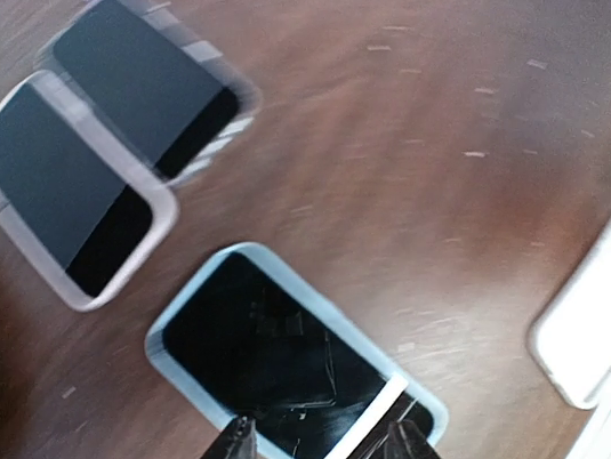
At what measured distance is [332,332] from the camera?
0.610ft

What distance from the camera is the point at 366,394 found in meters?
0.181

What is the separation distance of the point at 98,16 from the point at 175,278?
183 millimetres

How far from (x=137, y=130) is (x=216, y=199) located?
0.199 feet

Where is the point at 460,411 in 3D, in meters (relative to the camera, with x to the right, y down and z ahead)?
(0.089, 0.104, 0.191)

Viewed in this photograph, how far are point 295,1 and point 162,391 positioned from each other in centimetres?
25.2

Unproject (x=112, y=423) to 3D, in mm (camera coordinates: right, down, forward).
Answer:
(-110, 108, 180)

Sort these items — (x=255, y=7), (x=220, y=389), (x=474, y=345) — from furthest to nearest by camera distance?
(x=255, y=7), (x=474, y=345), (x=220, y=389)

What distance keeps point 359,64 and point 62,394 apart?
267 millimetres

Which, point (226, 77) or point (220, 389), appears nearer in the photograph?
point (220, 389)

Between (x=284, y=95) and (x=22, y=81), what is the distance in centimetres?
19.0

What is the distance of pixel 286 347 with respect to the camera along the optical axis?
18.3cm

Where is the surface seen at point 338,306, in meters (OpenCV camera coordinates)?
(0.017, 0.040, 0.197)

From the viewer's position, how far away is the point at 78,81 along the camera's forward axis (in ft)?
0.654

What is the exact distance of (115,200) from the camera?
18.9 cm

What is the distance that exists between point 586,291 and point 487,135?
12.4 centimetres

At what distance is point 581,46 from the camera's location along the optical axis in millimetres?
240

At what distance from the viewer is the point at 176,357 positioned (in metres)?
0.179

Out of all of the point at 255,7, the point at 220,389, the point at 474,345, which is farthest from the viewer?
the point at 255,7

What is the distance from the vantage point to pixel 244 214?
0.203m

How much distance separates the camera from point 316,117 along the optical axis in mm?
214

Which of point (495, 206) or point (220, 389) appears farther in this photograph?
point (495, 206)

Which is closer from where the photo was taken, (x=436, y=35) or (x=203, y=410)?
(x=203, y=410)
